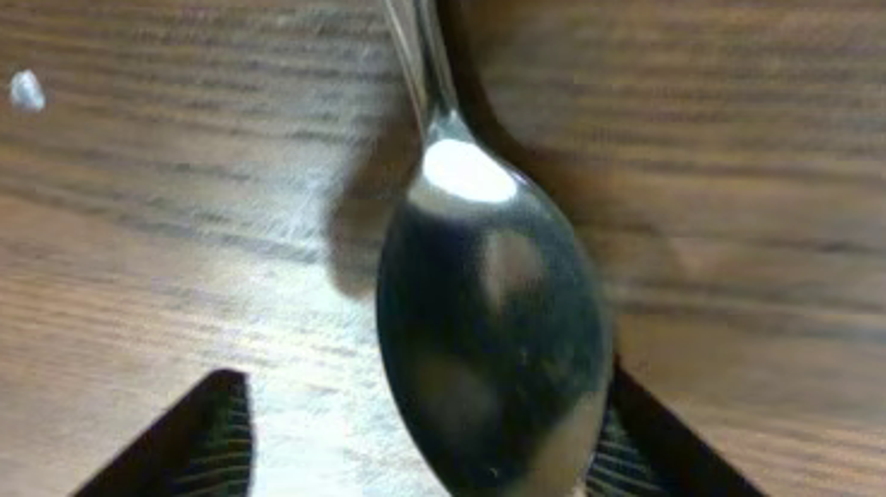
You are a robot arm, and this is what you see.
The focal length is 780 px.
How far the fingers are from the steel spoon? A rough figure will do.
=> about 2 cm
